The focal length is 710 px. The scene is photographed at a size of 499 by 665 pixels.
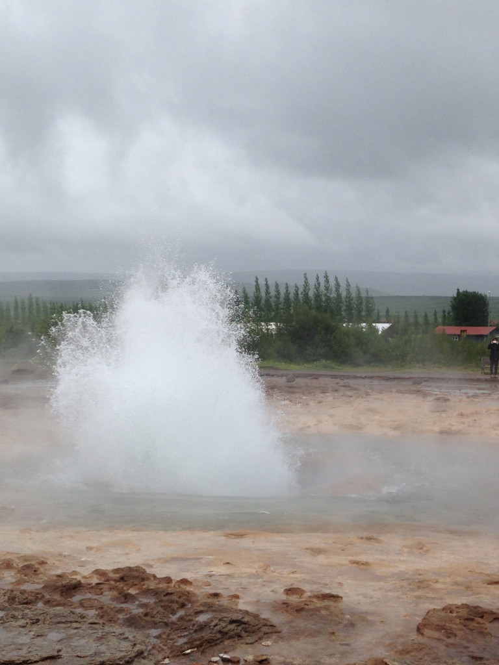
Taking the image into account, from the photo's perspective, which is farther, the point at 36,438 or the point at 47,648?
the point at 36,438

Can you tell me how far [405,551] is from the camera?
682 centimetres

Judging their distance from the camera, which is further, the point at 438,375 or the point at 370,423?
the point at 438,375

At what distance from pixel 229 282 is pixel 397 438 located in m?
5.19

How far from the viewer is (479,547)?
7.00m

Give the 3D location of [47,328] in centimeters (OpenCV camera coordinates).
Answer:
(-829, -15, 2897)

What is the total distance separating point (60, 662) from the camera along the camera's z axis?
425cm

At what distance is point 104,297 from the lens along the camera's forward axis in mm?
17000

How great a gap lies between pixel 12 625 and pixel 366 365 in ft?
72.9

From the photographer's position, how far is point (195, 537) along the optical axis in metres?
7.29

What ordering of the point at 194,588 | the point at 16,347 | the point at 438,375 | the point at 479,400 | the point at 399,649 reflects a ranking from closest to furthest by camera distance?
1. the point at 399,649
2. the point at 194,588
3. the point at 479,400
4. the point at 438,375
5. the point at 16,347

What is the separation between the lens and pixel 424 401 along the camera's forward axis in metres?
16.0

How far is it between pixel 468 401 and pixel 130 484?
861cm

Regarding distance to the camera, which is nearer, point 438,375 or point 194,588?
point 194,588

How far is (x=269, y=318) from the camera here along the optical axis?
131ft

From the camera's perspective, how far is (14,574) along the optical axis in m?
5.97

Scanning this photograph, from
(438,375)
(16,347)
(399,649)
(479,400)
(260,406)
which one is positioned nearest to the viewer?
(399,649)

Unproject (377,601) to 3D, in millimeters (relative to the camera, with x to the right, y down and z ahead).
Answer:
(951, 1992, 5227)

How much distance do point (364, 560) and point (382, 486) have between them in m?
3.79

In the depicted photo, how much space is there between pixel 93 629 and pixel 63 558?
5.97ft

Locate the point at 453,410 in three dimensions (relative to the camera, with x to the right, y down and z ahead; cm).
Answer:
(428, 163, 1481)

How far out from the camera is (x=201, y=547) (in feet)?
22.5

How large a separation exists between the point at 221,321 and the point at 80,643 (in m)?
8.79
